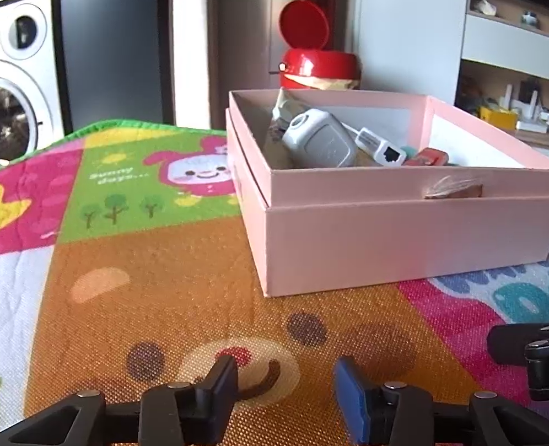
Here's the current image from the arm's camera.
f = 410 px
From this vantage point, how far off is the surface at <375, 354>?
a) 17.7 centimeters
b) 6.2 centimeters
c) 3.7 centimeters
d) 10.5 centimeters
a

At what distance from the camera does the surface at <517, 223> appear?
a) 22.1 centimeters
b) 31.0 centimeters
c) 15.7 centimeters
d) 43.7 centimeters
a

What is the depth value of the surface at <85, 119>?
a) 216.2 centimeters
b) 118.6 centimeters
b

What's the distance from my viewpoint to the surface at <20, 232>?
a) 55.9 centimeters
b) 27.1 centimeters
b

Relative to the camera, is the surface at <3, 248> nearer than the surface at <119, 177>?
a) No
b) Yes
b

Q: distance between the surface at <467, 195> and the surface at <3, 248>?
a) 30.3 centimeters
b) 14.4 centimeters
a

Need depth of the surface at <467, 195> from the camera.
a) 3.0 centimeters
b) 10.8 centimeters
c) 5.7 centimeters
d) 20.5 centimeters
d

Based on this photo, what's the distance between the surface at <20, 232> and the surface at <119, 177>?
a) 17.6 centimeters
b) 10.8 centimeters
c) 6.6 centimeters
b

